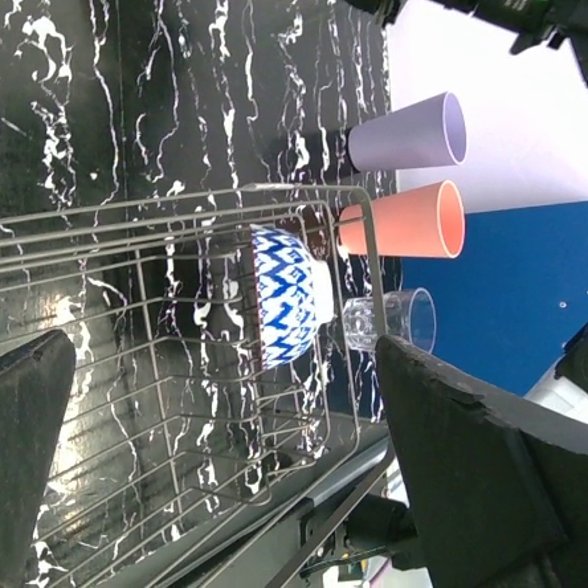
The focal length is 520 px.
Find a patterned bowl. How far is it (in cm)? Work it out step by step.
Location: (292, 280)
Endpoints: (290, 234), (300, 354)
Span in pixels = √((300 − 290)² + (354 − 234)²) = 120 px
True span ≈ 8.8 cm
Depth = focal length × true span ÷ span in pixels = 520 × 8.8 ÷ 120 = 38.1 cm
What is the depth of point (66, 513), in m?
0.343
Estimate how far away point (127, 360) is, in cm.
38.8
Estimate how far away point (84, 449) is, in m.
0.356
